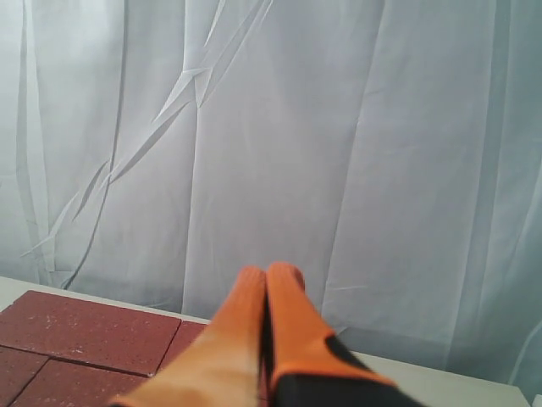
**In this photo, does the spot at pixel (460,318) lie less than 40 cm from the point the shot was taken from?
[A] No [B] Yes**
[A] No

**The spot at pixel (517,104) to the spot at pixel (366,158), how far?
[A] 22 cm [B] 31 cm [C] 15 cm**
[A] 22 cm

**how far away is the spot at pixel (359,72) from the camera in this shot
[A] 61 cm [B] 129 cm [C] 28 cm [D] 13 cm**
[A] 61 cm

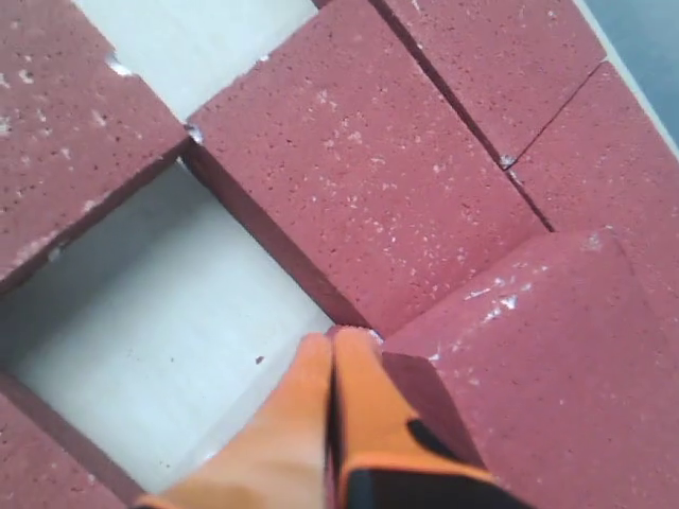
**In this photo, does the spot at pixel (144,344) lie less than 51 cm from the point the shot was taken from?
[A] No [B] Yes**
[B] Yes

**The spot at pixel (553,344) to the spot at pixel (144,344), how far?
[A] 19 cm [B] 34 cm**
[A] 19 cm

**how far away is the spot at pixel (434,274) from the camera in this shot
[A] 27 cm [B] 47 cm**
[A] 27 cm

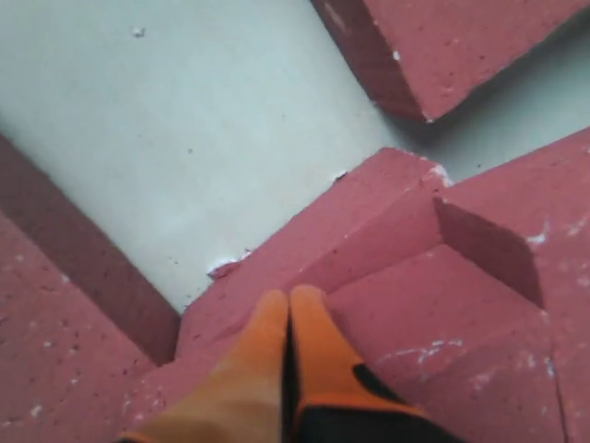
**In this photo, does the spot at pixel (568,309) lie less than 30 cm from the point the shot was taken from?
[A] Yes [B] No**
[A] Yes

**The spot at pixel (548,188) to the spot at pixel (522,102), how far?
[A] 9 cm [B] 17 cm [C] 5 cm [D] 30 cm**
[A] 9 cm

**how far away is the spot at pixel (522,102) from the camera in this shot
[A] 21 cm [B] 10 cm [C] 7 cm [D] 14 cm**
[A] 21 cm

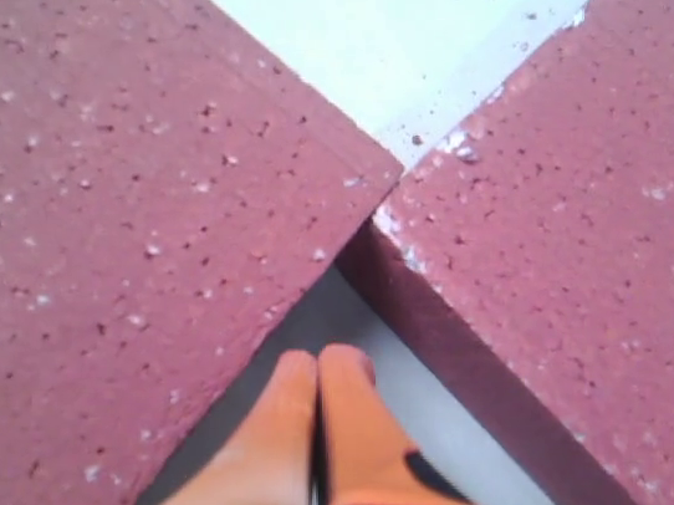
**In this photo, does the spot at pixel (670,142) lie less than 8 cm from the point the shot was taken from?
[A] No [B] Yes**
[A] No

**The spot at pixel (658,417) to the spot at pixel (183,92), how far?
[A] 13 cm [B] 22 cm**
[A] 13 cm

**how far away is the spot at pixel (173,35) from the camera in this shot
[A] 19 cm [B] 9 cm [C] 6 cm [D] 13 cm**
[D] 13 cm

